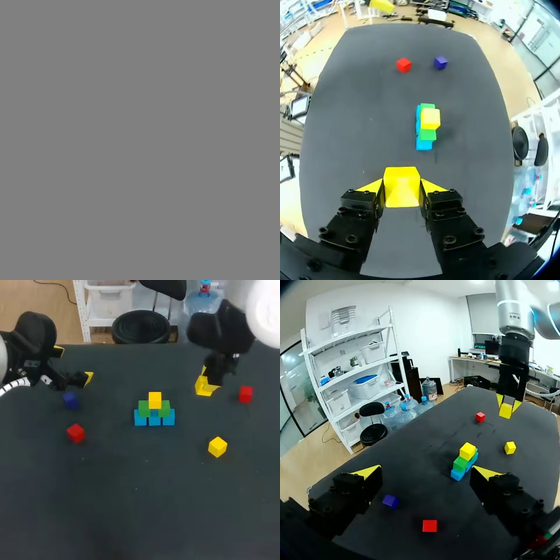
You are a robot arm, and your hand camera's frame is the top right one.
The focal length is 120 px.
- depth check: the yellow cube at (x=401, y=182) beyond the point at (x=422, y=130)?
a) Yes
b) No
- b) No
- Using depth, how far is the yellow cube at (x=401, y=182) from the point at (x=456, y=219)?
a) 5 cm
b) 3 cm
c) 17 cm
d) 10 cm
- a) 5 cm
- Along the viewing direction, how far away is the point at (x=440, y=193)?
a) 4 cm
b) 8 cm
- b) 8 cm
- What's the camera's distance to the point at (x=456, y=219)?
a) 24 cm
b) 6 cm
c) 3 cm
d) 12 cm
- b) 6 cm
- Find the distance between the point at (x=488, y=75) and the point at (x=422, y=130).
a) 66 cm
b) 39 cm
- b) 39 cm
